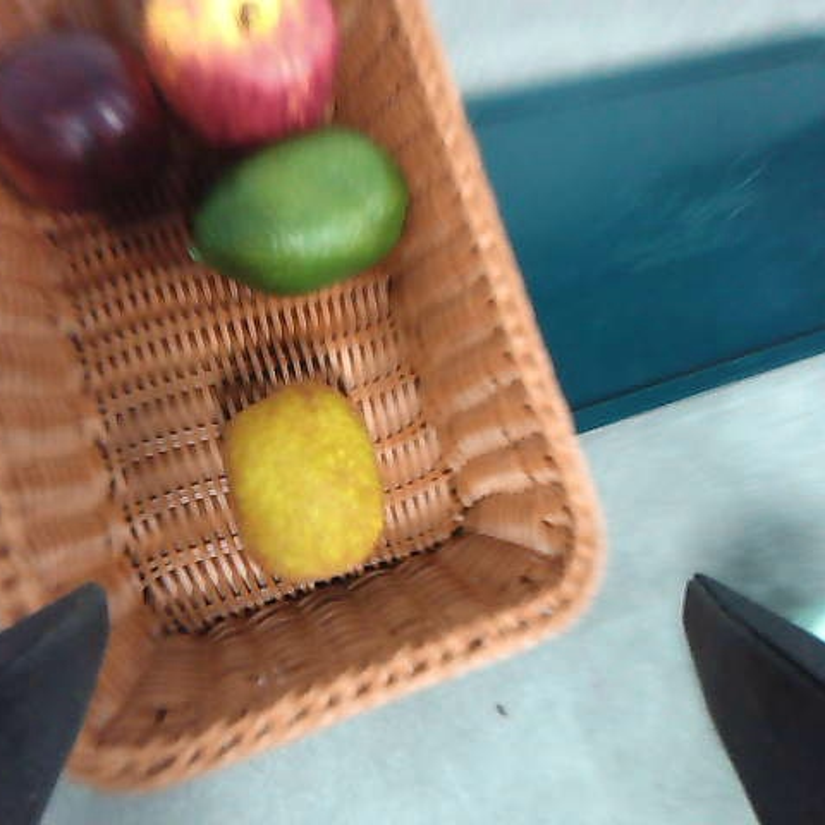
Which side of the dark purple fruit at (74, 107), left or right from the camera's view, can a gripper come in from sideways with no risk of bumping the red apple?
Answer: left
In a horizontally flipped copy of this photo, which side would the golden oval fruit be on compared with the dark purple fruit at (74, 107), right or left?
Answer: left
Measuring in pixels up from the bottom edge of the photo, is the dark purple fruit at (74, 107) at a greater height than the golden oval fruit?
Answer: yes
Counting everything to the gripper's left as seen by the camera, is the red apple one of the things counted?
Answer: yes
